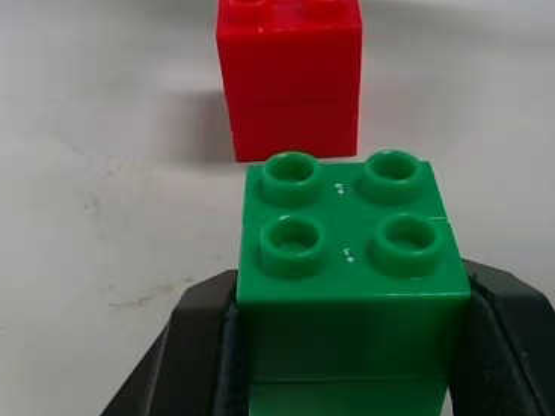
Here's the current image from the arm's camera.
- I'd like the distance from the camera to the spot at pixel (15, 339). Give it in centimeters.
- 12.1 cm
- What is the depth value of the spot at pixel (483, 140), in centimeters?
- 15.1 cm
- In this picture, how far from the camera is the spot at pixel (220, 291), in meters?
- 0.085 m
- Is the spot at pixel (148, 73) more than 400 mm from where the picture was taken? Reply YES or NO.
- NO
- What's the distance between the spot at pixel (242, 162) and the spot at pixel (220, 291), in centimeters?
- 7.0 cm
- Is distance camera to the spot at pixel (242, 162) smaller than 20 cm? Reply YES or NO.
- YES
